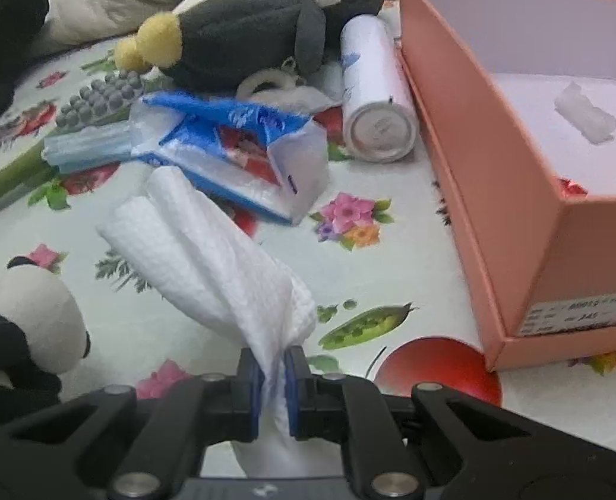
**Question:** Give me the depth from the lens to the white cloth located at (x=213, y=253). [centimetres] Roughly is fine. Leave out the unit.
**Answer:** 14

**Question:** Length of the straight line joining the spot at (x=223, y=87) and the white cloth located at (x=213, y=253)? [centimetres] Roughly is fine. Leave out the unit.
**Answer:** 33

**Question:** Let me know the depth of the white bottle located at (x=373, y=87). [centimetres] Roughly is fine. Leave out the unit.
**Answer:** 32

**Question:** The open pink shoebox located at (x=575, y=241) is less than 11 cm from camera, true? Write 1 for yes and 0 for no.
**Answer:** 0

